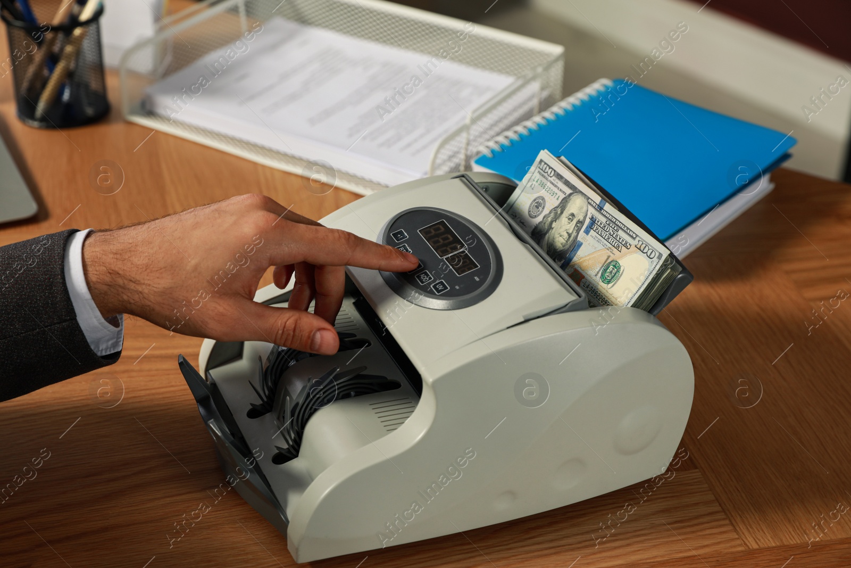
depth at the stack of paper at column 332, row 99: 1.18 metres
camera depth of the blue spiral notebook: 1.06 metres
distance from the stack of paper at column 332, row 99 to the money counting machine at column 442, row 386: 0.52 metres
direct distance the blue spiral notebook at column 645, row 150–the white shirt cuff at column 85, row 304: 0.52 metres
the white shirt cuff camera depth: 0.81 metres
